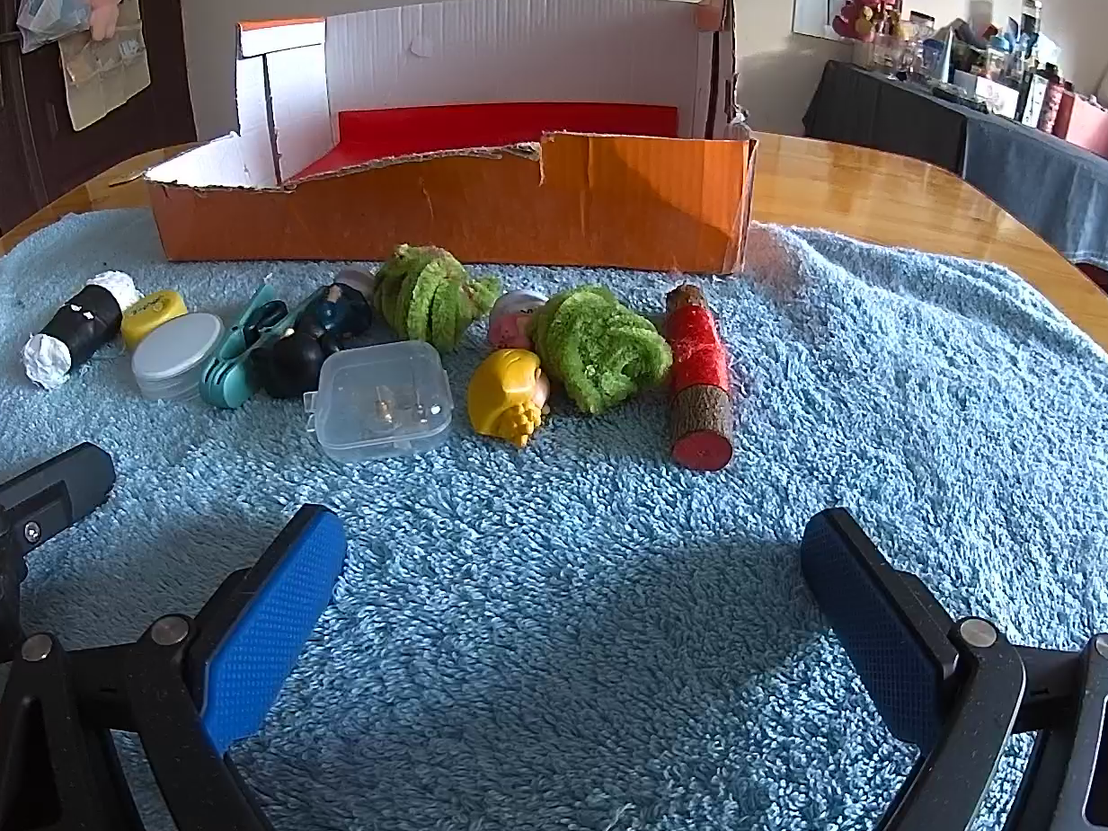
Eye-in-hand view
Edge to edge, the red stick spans 1.6 cm.
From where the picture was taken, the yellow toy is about 13.1 cm away.
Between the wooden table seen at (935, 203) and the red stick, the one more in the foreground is the red stick.
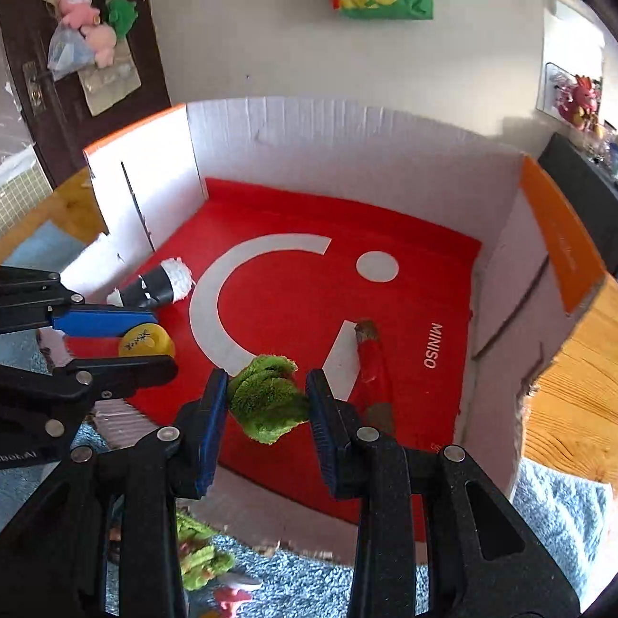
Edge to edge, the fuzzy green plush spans 2.8 cm.
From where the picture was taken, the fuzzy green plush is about 10.9 cm away.
